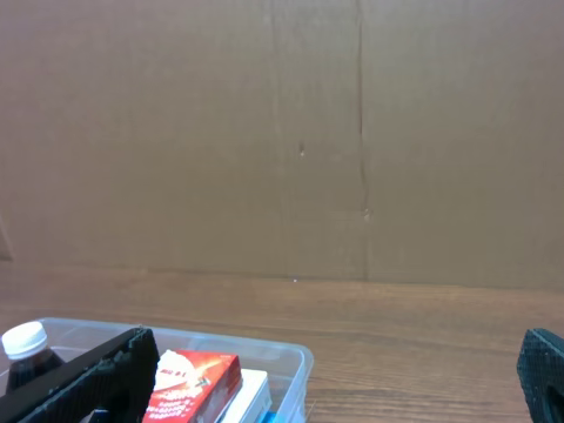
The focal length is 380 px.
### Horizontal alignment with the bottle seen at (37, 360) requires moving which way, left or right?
Left

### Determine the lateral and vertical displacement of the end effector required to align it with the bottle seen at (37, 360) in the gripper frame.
Left by 10.8 inches, then down by 7.9 inches

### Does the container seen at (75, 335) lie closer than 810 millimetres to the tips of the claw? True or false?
True

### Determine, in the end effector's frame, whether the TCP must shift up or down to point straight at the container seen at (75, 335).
Down

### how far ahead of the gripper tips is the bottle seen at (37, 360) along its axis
7.4 inches

